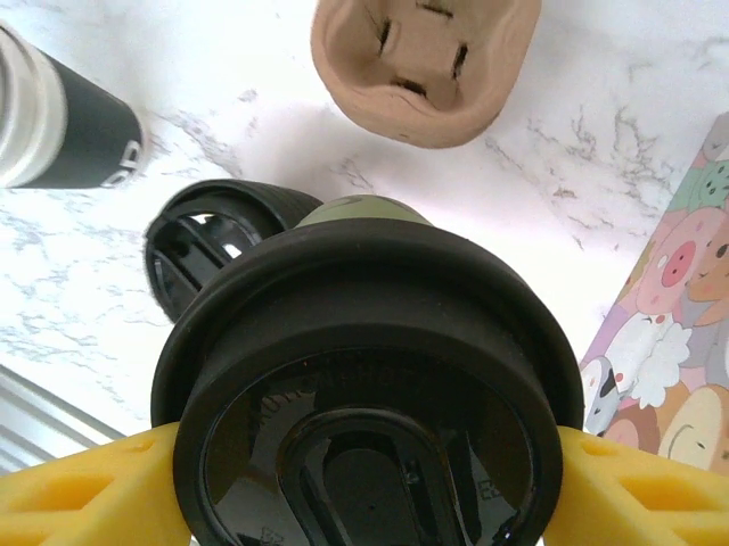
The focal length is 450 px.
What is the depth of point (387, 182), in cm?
30.5
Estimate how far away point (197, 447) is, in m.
0.075
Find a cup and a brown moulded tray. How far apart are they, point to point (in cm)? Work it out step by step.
Cup: pixel (70, 135), depth ≈ 23.7 cm
Brown moulded tray: pixel (422, 73), depth ≈ 25.8 cm
Gap in the image plane ≈ 19.5 cm
Depth gap = 25.8 - 23.7 = 2.1 cm
Straight-line distance = √(gap in the image plane² + depth gap²) = √(19.5² + 2.1²) = 19.6 cm
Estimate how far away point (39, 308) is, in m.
0.346
